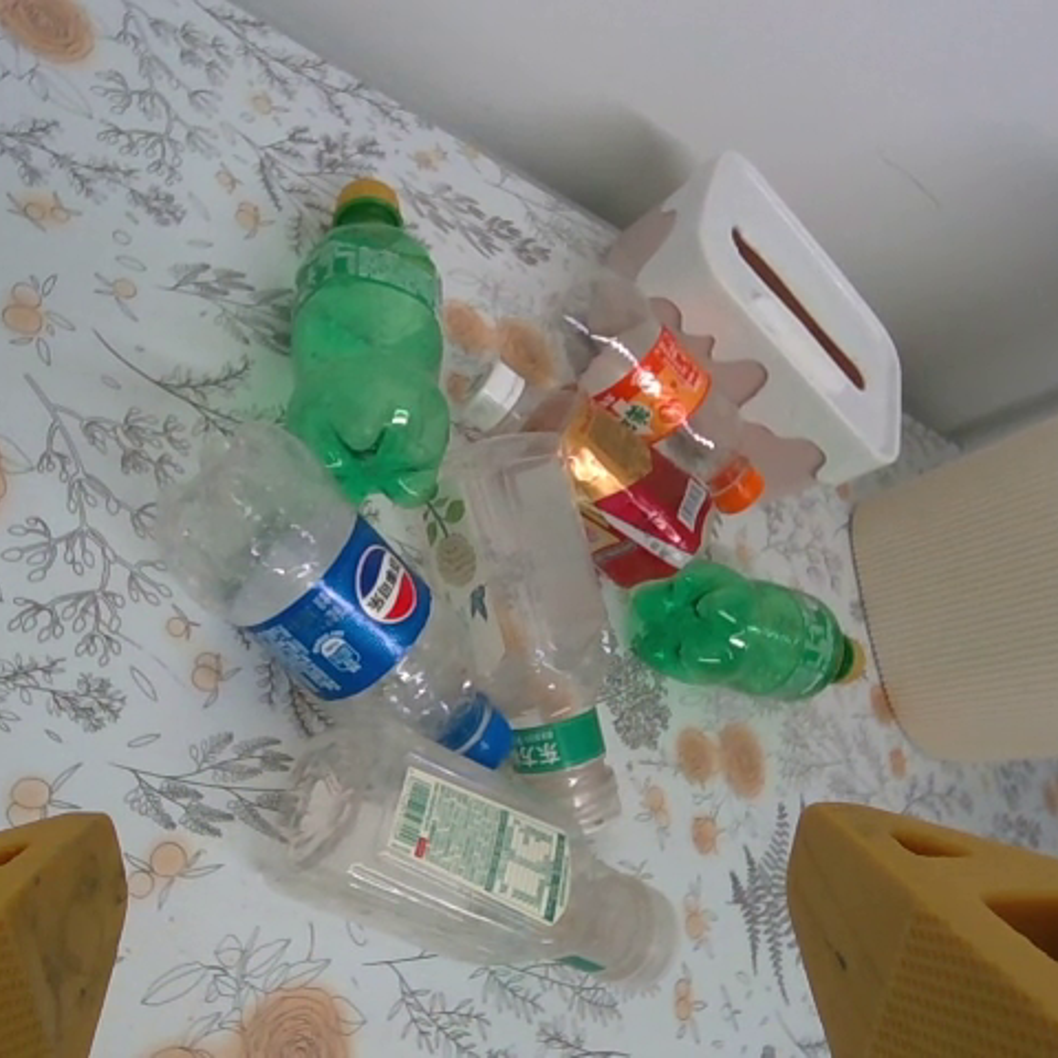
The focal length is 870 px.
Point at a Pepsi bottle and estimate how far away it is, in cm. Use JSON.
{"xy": [333, 600], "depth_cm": 27.9}
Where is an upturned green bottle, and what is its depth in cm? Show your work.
Pixel: (366, 353)
Edges: (292, 342), (441, 342)
Apparent size = 441 − 292 = 149 px
Actual size ≈ 5.9 cm
Distance = focal length × actual size / apparent size = 870 × 5.9 / 149 = 34.4 cm
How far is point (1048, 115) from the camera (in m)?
0.550
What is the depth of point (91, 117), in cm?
34.7
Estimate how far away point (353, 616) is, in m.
0.282
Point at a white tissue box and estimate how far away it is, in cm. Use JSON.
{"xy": [779, 309], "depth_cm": 47.9}
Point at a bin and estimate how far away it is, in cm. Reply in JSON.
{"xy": [1021, 571], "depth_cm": 52.8}
